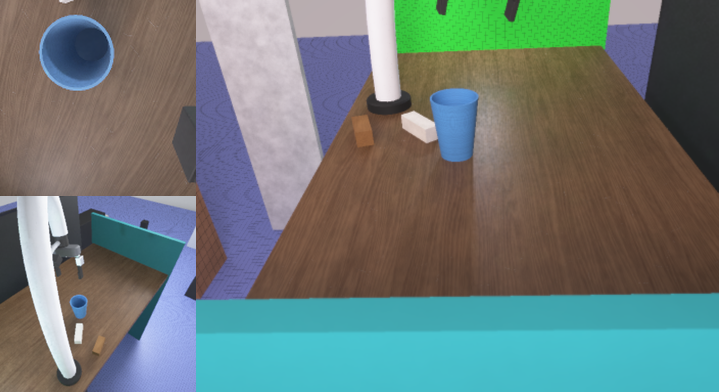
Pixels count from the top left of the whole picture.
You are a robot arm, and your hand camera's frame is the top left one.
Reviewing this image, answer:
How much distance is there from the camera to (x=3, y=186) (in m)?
0.426

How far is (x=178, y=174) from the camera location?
356mm

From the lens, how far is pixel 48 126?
361 millimetres

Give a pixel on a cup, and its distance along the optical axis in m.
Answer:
(76, 52), 0.310 m

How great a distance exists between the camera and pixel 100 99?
0.333 m
